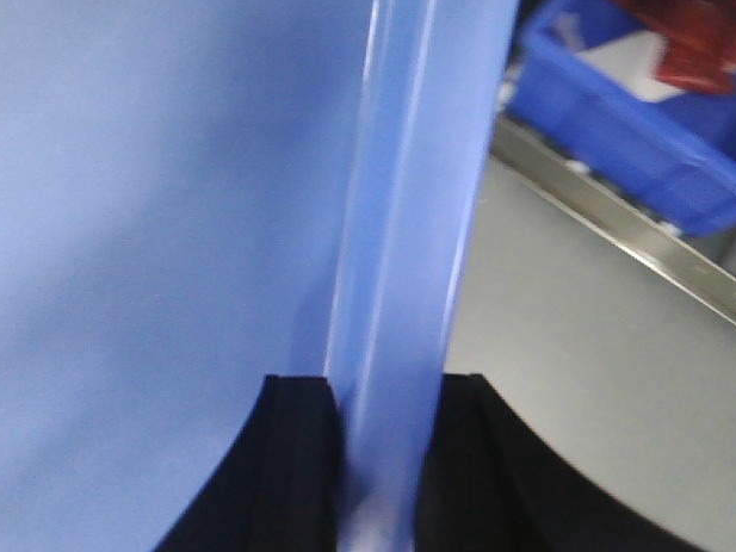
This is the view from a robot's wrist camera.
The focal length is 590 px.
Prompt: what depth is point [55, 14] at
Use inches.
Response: approximately 7.7 in

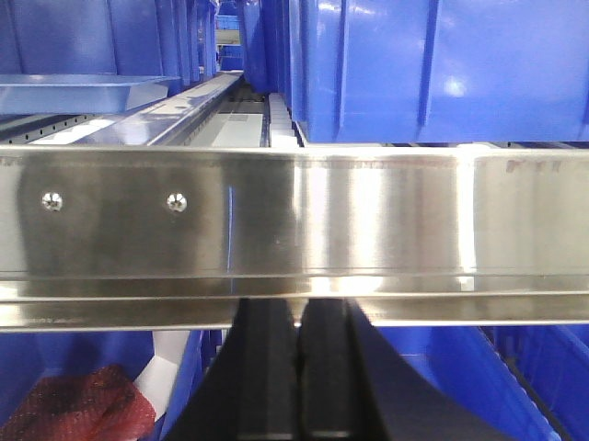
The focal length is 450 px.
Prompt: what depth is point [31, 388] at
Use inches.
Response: approximately 33.0 in

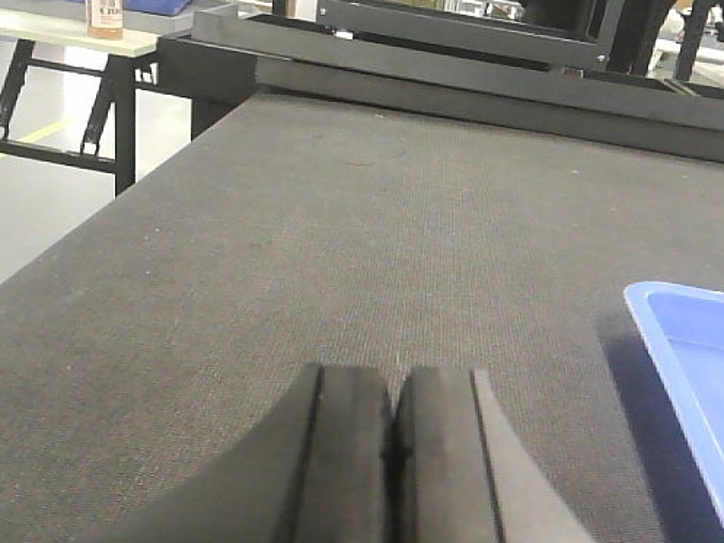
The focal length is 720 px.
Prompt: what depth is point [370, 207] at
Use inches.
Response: approximately 25.0 in

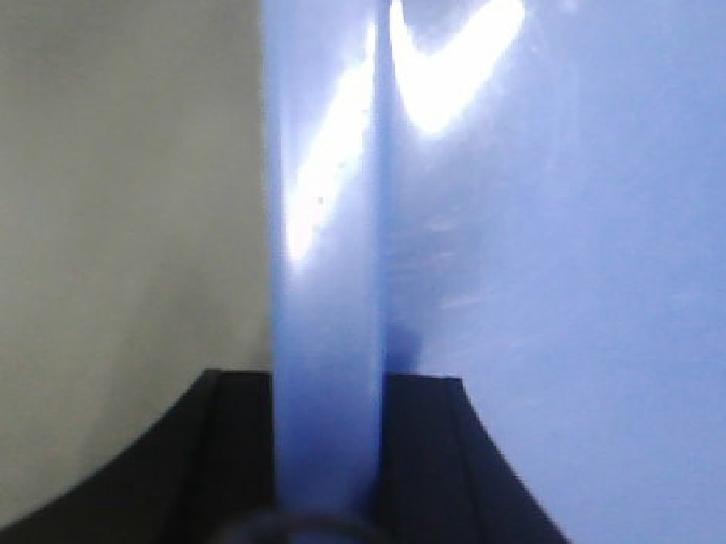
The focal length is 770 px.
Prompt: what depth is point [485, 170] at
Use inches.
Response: approximately 4.9 in

